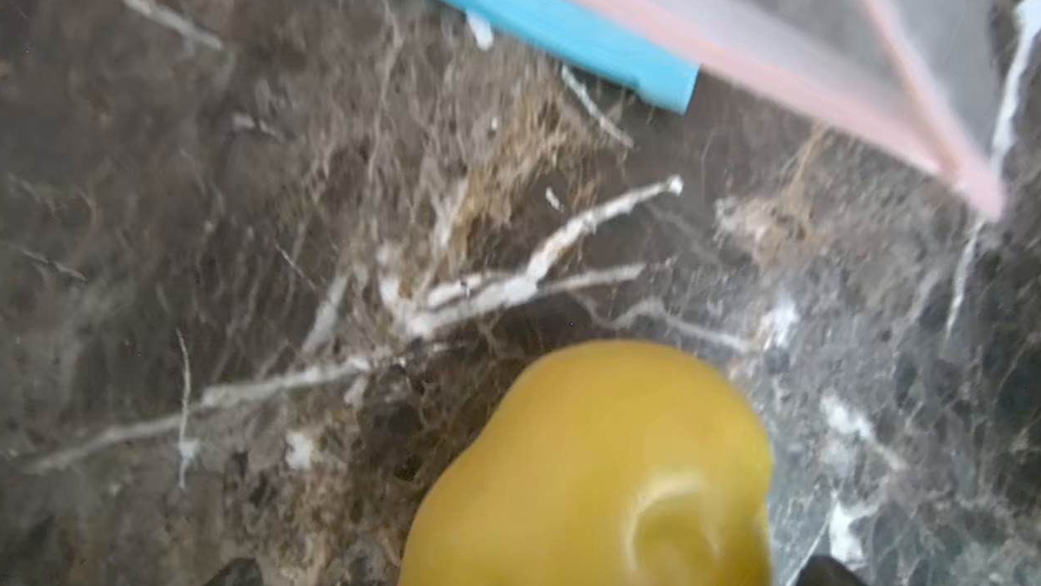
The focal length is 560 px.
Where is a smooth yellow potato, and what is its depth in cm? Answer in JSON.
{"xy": [586, 566], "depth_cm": 9.4}
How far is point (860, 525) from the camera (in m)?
0.148
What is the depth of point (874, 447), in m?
0.151
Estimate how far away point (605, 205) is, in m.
0.151
